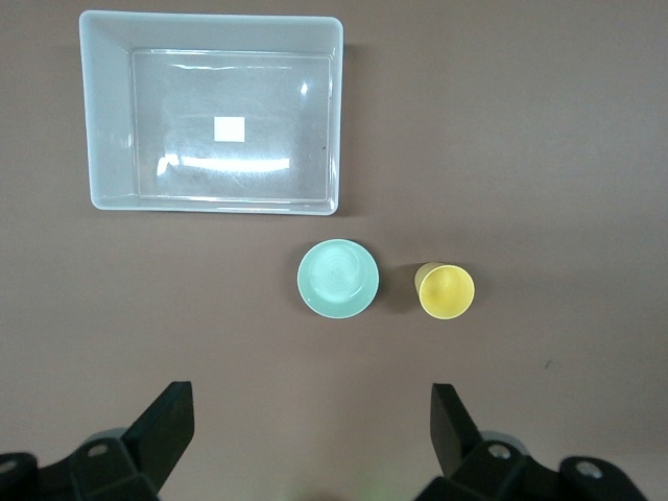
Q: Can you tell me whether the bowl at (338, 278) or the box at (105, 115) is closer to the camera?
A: I'd say the box.
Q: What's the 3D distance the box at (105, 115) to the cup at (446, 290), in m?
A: Estimated: 0.537 m.
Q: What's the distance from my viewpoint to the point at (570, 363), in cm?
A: That's 66.8 cm.
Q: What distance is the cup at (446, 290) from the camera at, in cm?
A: The depth is 61.6 cm.
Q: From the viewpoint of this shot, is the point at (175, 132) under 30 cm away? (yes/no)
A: No.
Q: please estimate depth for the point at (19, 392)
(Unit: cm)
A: I'd estimate 66.4 cm.
